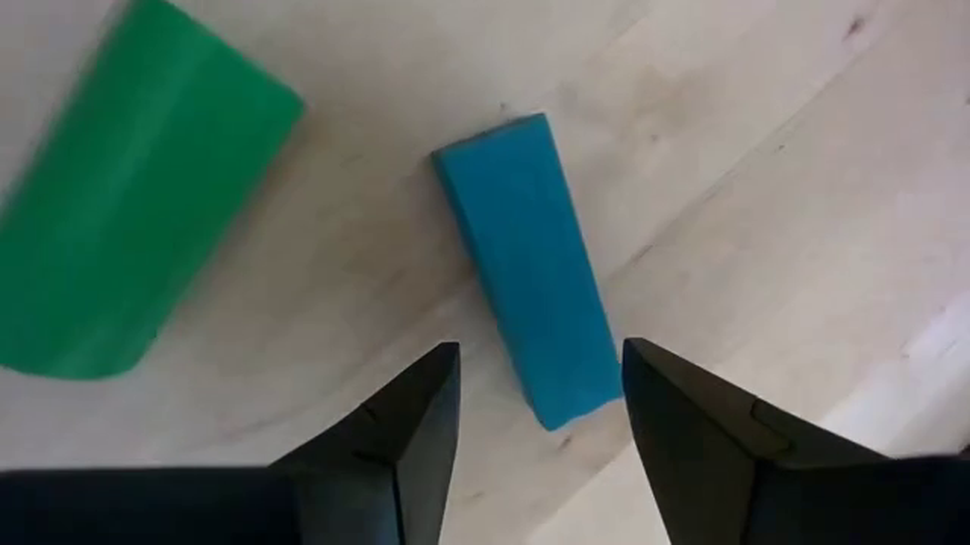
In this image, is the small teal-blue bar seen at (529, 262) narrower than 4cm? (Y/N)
Y
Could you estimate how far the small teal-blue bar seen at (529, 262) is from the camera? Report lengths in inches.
4in
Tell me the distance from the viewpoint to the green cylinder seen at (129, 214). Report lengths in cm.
8cm
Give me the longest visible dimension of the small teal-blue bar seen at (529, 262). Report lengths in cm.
7cm
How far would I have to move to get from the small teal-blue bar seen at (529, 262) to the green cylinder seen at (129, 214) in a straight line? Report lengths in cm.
7cm
